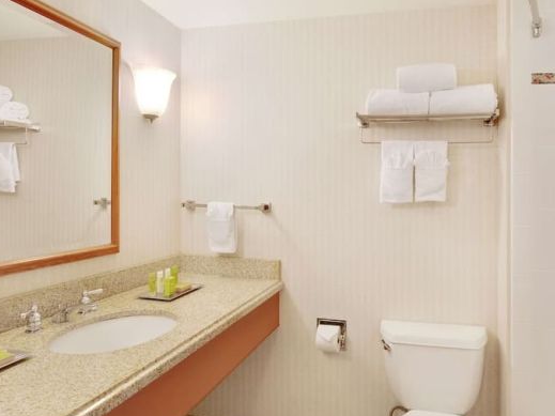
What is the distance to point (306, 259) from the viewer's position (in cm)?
212

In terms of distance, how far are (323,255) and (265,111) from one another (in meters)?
0.84

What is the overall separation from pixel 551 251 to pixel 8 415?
6.22ft

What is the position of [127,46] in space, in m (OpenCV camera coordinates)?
(-0.71, -0.78, 1.94)

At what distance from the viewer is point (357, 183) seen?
6.58 ft

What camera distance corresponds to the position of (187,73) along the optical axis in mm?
2311

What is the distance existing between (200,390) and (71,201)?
906 mm

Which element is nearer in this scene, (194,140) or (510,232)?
(510,232)

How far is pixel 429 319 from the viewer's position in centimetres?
191

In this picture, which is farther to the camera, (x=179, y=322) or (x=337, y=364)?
(x=337, y=364)

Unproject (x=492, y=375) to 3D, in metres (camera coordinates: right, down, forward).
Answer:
(1.05, 0.82, 1.85)

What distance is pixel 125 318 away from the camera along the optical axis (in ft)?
5.46

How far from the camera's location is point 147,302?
177 cm

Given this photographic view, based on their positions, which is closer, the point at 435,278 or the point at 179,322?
the point at 179,322

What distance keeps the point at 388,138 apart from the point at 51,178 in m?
1.49

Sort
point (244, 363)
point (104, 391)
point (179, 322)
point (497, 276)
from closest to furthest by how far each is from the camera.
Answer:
point (104, 391) < point (179, 322) < point (497, 276) < point (244, 363)

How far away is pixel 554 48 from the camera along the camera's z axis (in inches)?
61.7

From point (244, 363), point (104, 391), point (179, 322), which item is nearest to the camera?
point (104, 391)

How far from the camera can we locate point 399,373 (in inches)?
69.2

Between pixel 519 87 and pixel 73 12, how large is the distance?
1899 millimetres

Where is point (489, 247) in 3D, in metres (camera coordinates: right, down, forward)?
(1.03, 0.19, 1.82)

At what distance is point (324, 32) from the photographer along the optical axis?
6.69 feet

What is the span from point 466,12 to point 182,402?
207cm
